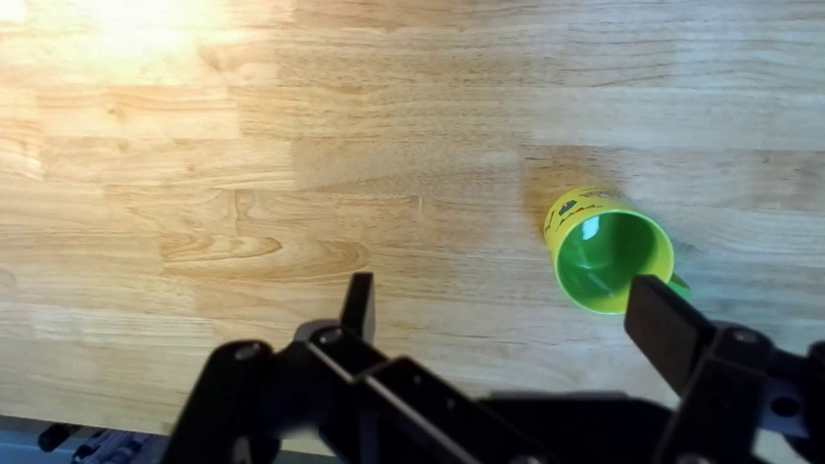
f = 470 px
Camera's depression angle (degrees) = 71
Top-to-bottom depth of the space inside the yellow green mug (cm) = 9.6
